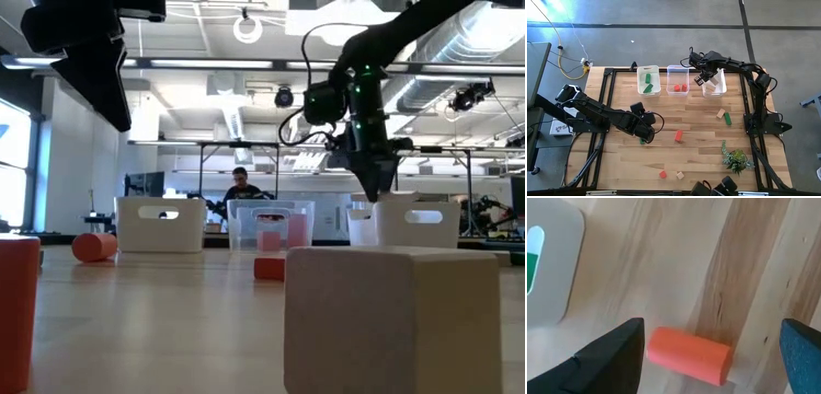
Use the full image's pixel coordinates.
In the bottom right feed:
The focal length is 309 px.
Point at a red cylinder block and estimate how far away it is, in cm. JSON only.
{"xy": [688, 356], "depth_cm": 22.6}
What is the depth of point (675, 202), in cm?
27.3
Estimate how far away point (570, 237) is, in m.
0.287
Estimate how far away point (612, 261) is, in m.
0.290
